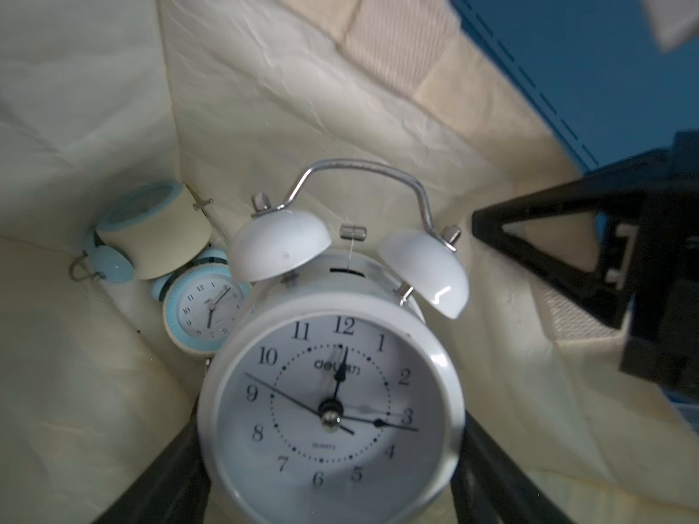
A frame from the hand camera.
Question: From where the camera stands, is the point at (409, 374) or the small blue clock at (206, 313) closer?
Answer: the point at (409, 374)

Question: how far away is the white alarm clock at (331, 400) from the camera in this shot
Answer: ~0.08 metres

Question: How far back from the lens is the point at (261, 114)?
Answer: ~0.17 metres

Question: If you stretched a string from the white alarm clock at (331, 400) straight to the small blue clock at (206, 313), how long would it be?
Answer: ~0.23 metres

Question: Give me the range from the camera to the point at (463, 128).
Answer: ~0.15 metres

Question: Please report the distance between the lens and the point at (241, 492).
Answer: ~0.08 metres

